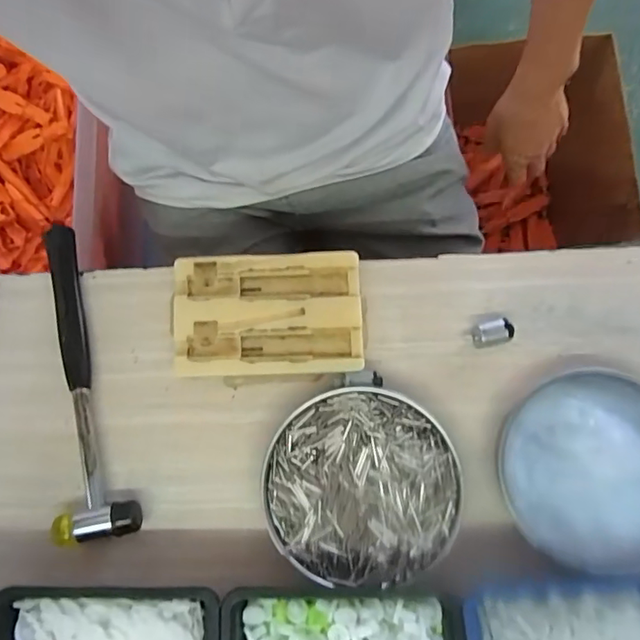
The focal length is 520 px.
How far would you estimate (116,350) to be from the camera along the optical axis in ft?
1.274

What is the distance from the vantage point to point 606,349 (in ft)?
1.321

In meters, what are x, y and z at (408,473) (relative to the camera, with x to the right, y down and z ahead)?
(0.059, 0.105, 0.359)

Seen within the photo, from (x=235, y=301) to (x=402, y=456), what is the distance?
162mm

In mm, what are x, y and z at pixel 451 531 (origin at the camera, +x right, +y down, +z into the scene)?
(86, 141, 350)

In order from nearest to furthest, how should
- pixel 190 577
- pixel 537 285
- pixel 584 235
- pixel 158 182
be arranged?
pixel 190 577 → pixel 537 285 → pixel 158 182 → pixel 584 235

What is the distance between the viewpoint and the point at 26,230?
2.048 feet

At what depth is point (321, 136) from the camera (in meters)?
0.469

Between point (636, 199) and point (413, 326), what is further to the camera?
point (636, 199)

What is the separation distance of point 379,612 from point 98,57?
0.370 metres

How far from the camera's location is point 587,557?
349 millimetres

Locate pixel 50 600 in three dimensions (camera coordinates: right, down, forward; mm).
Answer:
(-170, 177, 305)

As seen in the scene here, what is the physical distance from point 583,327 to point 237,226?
0.315m

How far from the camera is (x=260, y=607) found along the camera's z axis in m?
0.319

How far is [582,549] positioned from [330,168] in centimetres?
36.9

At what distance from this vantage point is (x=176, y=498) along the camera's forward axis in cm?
37.2

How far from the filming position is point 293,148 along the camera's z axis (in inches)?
18.27

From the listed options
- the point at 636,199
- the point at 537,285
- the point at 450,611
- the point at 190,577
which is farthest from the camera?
the point at 636,199

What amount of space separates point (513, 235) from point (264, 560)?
0.759m

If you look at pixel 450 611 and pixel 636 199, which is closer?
pixel 450 611

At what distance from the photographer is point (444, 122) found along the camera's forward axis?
0.578 metres

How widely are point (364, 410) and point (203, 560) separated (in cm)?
16.3

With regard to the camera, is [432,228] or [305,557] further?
[432,228]
